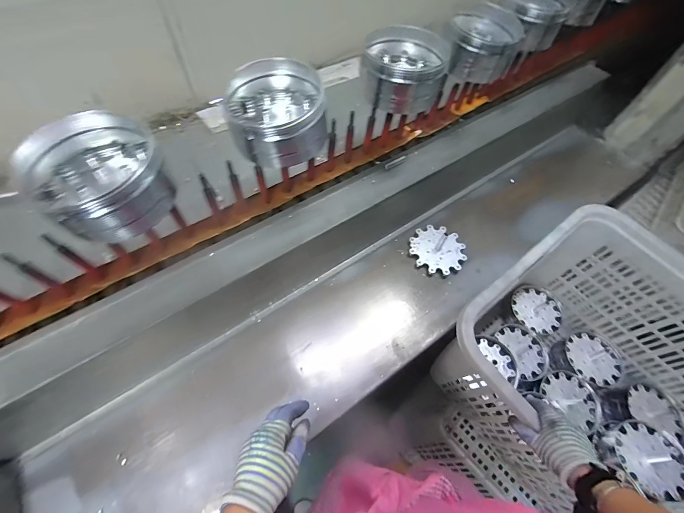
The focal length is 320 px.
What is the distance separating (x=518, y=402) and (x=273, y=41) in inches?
38.73

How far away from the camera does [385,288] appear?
795 millimetres

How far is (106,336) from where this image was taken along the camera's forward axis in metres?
0.578

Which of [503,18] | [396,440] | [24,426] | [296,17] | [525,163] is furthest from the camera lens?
[396,440]

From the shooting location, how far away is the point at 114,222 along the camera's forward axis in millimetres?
436

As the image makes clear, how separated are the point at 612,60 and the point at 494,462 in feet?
5.409

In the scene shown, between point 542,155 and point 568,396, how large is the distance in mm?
794

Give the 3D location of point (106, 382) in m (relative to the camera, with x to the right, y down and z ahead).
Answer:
(-0.469, 0.251, 0.626)

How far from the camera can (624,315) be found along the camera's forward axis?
0.964 m

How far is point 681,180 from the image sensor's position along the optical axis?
1334mm

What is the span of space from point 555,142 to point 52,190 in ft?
4.830

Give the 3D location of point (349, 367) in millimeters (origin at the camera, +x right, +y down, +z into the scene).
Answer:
(18, 246, 697)

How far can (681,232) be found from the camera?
43.34 inches

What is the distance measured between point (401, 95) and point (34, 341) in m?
0.755

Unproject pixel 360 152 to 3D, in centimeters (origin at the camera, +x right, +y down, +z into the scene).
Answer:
(4.3, -24.7, 75.0)

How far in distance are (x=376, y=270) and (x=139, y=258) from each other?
520 millimetres

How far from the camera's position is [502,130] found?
0.940m

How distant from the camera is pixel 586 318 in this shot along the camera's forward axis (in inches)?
42.22

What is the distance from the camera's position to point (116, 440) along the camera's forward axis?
23.49 inches

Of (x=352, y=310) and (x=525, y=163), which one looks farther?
(x=525, y=163)

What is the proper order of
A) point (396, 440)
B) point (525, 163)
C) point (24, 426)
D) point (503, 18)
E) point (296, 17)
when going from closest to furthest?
point (24, 426), point (503, 18), point (296, 17), point (525, 163), point (396, 440)

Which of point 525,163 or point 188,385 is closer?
point 188,385

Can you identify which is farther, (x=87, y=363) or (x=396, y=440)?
(x=396, y=440)
